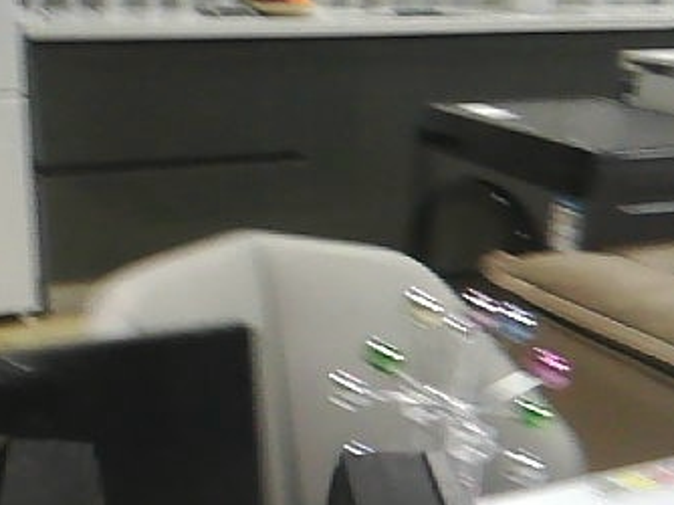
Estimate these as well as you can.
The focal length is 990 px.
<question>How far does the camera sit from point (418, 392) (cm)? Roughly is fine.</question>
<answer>71 cm</answer>
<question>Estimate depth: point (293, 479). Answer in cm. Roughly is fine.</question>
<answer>95 cm</answer>
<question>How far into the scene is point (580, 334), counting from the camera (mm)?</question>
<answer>1608 mm</answer>
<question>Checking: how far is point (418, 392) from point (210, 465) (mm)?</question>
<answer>172 mm</answer>
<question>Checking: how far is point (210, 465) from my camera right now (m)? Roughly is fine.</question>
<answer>0.61 m</answer>
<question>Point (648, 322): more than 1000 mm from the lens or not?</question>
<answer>Yes</answer>
